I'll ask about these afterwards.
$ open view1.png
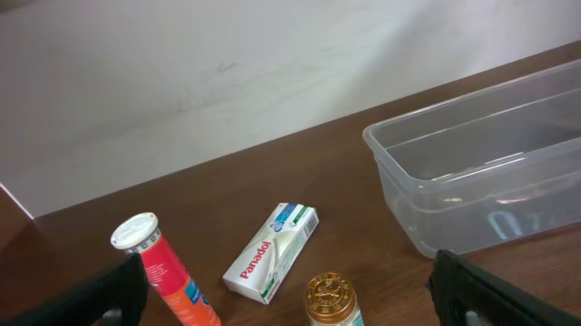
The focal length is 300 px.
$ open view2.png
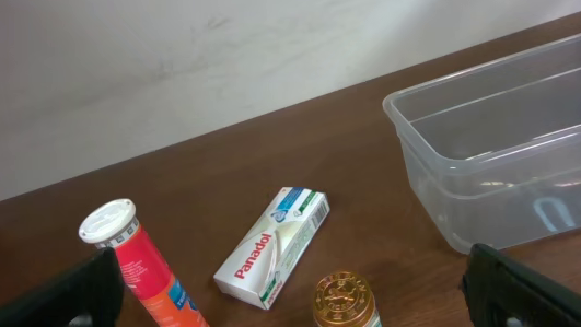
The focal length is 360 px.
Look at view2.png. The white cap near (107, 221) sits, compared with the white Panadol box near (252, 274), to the left in the photo.
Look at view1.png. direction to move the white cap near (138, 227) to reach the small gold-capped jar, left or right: right
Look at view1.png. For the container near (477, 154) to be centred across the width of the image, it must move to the left.
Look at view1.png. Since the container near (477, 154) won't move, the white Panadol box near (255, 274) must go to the right in the image to meet it.
